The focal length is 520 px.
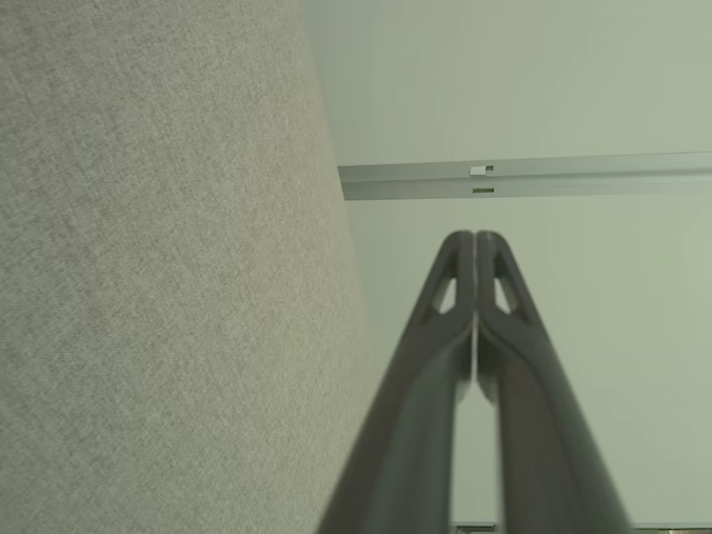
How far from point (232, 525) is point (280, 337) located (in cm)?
10.4

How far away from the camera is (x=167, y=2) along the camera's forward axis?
0.233 m

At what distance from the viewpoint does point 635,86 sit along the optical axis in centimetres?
64.3

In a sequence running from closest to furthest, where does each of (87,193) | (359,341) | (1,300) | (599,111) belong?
(1,300) → (87,193) → (359,341) → (599,111)

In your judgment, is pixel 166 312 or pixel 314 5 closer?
pixel 166 312

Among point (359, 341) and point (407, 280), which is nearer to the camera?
point (359, 341)

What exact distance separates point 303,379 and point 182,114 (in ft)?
0.660

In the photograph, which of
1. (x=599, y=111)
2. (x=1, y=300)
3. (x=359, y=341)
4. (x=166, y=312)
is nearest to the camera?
(x=1, y=300)

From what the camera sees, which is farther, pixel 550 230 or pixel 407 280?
pixel 407 280

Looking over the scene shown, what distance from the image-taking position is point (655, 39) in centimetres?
60.0

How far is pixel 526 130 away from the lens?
72.2cm

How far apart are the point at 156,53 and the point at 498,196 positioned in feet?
2.163

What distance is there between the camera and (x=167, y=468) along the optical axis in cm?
24.6

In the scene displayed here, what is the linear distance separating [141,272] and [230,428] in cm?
10.5

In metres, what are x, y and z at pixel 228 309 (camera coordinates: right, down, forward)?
(-0.064, 0.021, 0.284)

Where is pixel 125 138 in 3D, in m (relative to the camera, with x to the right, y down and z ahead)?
(-0.088, -0.051, 0.215)

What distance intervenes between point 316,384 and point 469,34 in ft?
1.683

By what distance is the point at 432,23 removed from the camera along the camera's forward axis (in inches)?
26.17

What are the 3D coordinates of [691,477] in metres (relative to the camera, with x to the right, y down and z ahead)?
(0.780, 0.502, 1.108)

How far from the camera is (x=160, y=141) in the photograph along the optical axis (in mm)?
232

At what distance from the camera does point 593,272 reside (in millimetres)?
849

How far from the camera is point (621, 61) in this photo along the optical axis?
628mm

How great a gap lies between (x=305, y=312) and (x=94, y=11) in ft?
0.752
